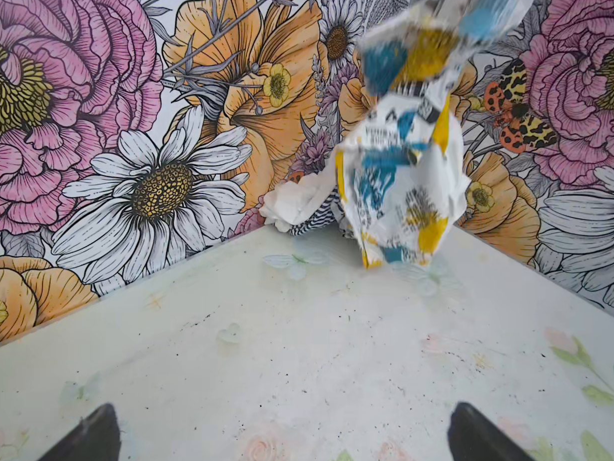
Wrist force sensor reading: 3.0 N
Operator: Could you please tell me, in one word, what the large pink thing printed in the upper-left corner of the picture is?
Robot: Flower
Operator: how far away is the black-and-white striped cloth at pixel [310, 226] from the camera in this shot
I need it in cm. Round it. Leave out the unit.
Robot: 64
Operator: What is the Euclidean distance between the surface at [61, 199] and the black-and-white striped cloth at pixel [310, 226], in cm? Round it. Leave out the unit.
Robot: 40
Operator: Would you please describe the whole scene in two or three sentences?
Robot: A crumpled white item with blue and yellow patches and dark markings hangs down near the back corner of a pale surface with a faded flower pattern. Behind it are a bit of crumpled white material and some black-and-white striped material. The walls are covered in large pink, orange and white printed flowers, and two dark gripper jaws show at the bottom edge.
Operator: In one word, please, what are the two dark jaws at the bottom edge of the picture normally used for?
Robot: Gripping
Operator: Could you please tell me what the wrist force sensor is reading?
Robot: It reads 3.0 N.
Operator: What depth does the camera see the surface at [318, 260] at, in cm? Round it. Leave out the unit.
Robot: 62
